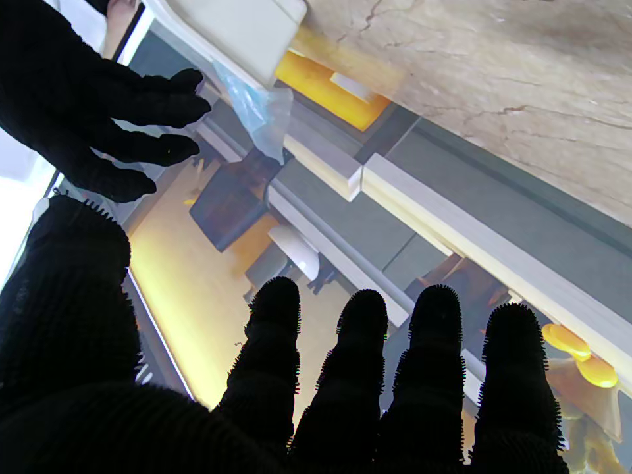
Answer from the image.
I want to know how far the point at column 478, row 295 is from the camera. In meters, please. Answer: 0.459 meters.
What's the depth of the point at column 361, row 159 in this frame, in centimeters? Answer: 62.3 centimeters.
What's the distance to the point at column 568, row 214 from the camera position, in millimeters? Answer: 436 millimeters.
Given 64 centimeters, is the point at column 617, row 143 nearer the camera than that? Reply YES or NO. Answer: YES.
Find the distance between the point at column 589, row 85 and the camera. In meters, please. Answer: 0.251 meters.
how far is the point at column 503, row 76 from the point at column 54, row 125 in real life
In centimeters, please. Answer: 35.8 centimeters.
